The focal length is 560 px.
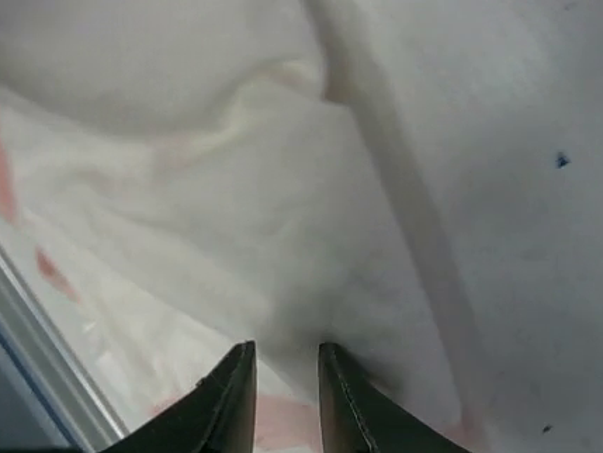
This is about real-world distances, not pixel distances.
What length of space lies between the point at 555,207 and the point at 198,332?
12.7 centimetres

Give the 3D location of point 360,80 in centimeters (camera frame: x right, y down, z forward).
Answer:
(1.3, -3.2, 12.4)

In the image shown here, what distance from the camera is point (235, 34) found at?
0.138 m

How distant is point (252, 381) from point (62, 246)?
0.125 meters

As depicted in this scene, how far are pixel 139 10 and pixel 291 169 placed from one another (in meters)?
0.064

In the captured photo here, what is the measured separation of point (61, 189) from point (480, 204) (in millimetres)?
158

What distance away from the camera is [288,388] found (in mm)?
180

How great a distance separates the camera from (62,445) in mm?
332

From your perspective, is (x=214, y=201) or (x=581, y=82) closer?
(x=581, y=82)

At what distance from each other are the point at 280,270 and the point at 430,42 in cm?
7.5

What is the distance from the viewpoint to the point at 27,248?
26.2 centimetres

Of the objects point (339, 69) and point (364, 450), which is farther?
point (339, 69)

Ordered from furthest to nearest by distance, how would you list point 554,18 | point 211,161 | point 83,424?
1. point 83,424
2. point 211,161
3. point 554,18

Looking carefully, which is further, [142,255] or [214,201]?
[142,255]

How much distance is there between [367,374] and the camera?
0.509ft

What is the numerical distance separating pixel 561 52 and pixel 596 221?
0.106 feet

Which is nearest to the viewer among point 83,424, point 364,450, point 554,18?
point 364,450

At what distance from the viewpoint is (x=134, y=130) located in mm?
176

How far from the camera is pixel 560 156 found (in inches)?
4.16

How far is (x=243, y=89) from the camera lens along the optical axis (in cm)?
14.4

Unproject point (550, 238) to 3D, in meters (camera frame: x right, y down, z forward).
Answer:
(0.051, 0.002, 0.113)

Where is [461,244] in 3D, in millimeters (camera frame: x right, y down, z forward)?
(36, 4, 126)

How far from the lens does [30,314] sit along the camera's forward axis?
287 millimetres
